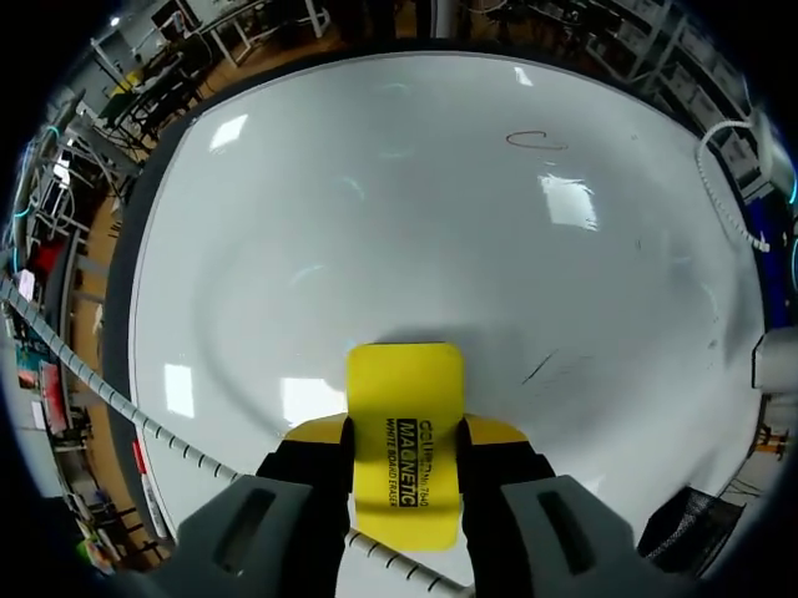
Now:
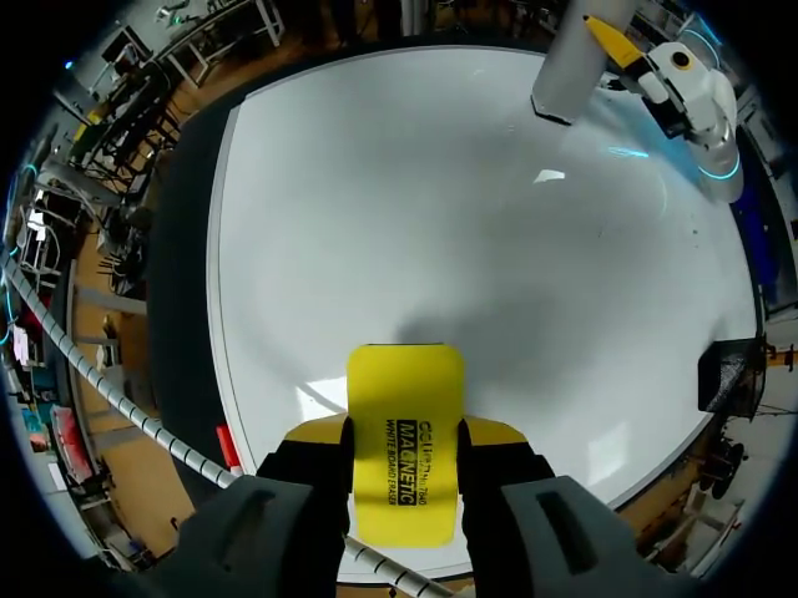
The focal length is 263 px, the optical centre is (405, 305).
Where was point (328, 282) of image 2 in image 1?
[188, 362]
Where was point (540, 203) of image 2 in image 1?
[437, 313]
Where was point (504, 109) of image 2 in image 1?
[447, 140]
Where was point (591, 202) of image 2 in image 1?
[544, 312]
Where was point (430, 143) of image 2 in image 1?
[310, 203]
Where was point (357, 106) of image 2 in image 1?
[265, 142]
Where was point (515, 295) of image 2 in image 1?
hidden
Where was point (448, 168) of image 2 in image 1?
[315, 245]
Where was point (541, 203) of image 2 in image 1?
[439, 313]
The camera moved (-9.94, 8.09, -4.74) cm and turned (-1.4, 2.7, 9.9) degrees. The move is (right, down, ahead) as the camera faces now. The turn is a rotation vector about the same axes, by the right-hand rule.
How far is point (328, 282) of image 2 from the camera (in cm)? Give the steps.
Match in image 1: (188, 362)
Lens distortion: too large to triangulate
Estimated depth: about 18.0 cm
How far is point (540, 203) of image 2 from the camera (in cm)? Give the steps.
Match in image 1: (437, 313)
Lens distortion: too large to triangulate
Estimated depth: about 18.2 cm
